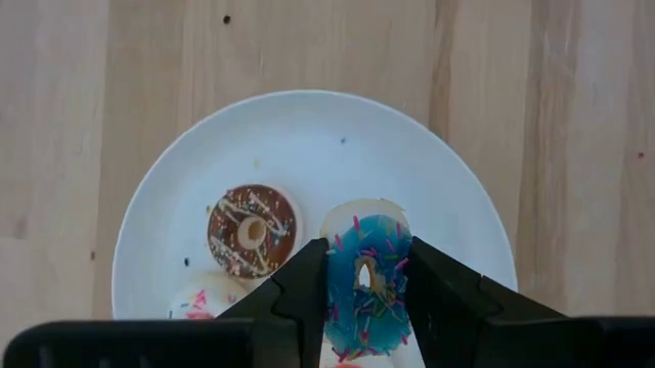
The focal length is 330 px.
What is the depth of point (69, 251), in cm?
19.5
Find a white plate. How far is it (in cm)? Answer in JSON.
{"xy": [319, 143], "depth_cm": 17.5}
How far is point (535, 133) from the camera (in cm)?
16.6
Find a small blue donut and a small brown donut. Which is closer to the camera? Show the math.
Small blue donut: at (366, 325), depth ≈ 9.7 cm
Small brown donut: at (253, 226), depth ≈ 16.0 cm
Comparison: 9.7 < 16.0
Closer to the camera: small blue donut
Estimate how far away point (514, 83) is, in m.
0.168
